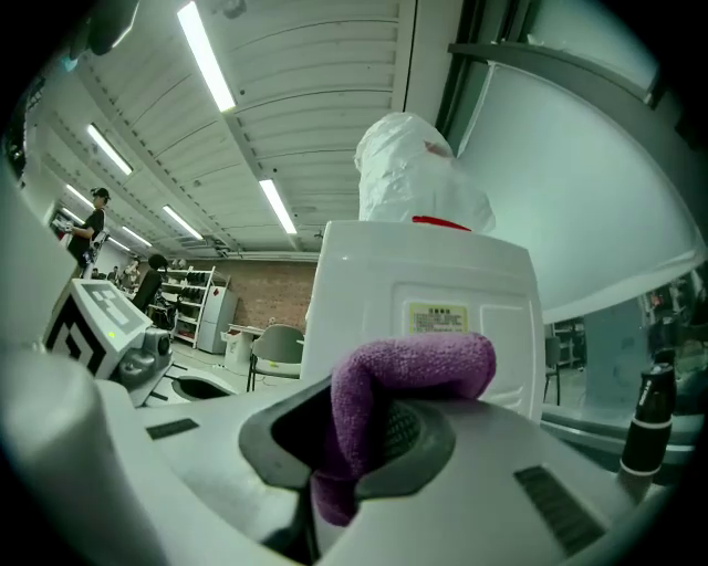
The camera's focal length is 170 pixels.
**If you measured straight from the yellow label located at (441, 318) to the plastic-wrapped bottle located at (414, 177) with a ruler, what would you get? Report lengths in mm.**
Approximately 243 mm.

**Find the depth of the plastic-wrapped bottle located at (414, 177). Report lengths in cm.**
Approximately 24.5 cm.

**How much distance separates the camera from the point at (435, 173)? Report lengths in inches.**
Approximately 9.5 in.

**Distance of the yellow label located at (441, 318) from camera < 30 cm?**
Yes.

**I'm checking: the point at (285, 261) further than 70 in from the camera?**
Yes.

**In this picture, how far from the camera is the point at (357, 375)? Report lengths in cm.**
Approximately 7.4 cm.

